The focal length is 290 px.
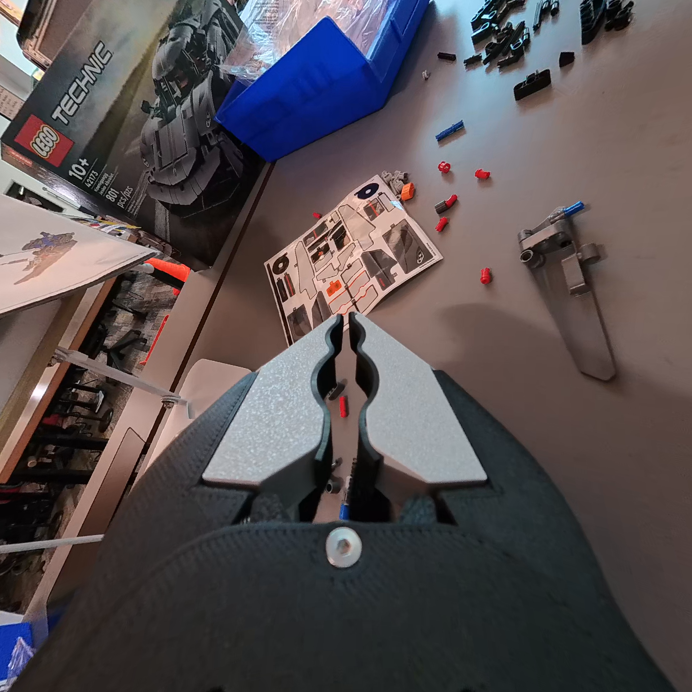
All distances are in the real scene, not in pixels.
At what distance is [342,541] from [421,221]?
0.812 feet

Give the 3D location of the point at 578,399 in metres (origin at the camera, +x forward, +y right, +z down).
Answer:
(0.138, 0.111, 0.025)

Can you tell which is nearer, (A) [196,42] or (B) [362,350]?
(B) [362,350]

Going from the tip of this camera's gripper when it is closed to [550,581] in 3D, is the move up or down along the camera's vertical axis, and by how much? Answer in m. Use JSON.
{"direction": "down", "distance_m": 0.055}

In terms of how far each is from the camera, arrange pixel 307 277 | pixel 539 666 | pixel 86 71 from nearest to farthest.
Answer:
pixel 539 666 → pixel 307 277 → pixel 86 71

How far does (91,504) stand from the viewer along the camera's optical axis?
1.474 ft

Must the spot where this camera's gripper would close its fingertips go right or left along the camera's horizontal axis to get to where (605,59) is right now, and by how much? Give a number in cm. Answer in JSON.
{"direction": "right", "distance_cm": 17.5}

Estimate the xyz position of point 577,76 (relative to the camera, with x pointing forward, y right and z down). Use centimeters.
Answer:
(20.4, 16.3, -19.0)

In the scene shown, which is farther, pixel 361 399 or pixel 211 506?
pixel 361 399

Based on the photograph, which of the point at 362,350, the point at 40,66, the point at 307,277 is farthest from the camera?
the point at 40,66

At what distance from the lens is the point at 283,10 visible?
387mm

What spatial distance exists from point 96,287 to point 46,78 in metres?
1.304

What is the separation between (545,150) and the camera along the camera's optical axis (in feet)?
0.649

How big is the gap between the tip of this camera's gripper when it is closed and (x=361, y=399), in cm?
8.4

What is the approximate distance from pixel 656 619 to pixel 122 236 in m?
0.458

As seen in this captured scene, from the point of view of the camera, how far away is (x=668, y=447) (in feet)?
0.380

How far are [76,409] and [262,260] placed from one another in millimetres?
4493

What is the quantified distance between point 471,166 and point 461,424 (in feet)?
0.784

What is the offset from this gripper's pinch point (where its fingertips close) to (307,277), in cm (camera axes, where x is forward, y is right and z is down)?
(15.4, -4.1, -5.6)

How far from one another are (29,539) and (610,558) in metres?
4.598

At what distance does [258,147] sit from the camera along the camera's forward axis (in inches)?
19.57

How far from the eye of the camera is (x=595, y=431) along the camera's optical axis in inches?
5.14

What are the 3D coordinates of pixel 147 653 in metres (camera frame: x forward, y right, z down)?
(0.039, -0.026, 0.041)

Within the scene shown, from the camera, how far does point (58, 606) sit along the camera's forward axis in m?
0.386

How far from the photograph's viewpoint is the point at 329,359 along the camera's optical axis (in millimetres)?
101

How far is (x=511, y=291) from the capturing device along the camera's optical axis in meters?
0.177

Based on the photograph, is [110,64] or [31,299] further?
[110,64]
